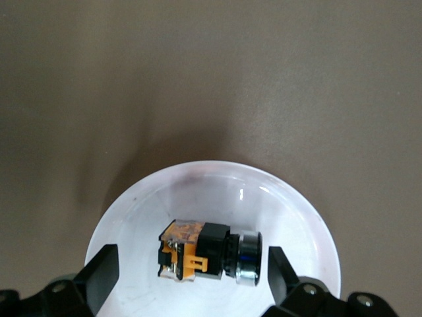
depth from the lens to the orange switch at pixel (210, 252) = 16.3 centimeters.
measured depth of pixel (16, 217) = 19.8 centimeters.
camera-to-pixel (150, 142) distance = 18.9 centimeters.
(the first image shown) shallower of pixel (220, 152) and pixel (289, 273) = Pixel (289, 273).
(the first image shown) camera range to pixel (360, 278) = 20.4 centimeters.
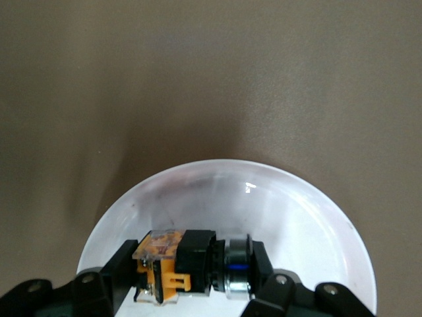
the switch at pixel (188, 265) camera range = 12.6 centimeters.
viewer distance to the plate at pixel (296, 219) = 16.1 centimeters.
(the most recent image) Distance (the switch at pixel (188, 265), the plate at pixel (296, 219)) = 7.6 centimeters.
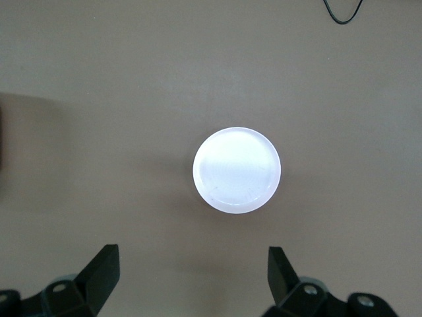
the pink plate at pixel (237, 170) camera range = 55.1 centimeters.
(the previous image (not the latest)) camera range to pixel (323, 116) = 16.0 centimeters.
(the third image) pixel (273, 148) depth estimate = 53.3 centimeters.
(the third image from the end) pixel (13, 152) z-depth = 19.1 centimeters.
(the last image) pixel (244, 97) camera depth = 53.5 centimeters.
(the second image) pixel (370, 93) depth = 15.7 centimeters.
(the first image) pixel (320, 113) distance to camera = 18.6 centimeters.
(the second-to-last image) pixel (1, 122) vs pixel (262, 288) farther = Pixel (1, 122).
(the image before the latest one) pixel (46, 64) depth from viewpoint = 15.7 centimeters.
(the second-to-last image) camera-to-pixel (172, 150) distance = 16.3 centimeters.
